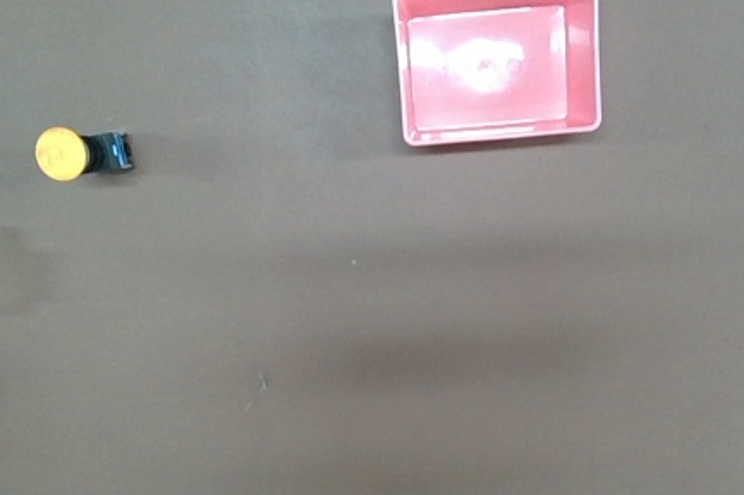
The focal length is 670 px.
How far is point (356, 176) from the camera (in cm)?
56.0
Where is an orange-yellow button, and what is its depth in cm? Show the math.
Position in the image: (60, 150)
Endpoints: (42, 134), (79, 172)
Apparent span = √((79 − 42)² + (172 − 134)²) = 53 px
Physical span ≈ 3.8 cm
Depth = focal length × physical span / apparent span = 670 × 3.8 / 53 = 48.0 cm
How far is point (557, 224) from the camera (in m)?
0.564
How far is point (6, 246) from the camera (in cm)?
57.9
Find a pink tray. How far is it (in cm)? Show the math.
Position in the image: (497, 52)
Endpoints: (399, 68), (596, 50)
Apparent span = √((596 − 399)² + (68 − 50)²) = 198 px
Physical span ≈ 15.0 cm
Depth = focal length × physical span / apparent span = 670 × 15.0 / 198 = 50.8 cm
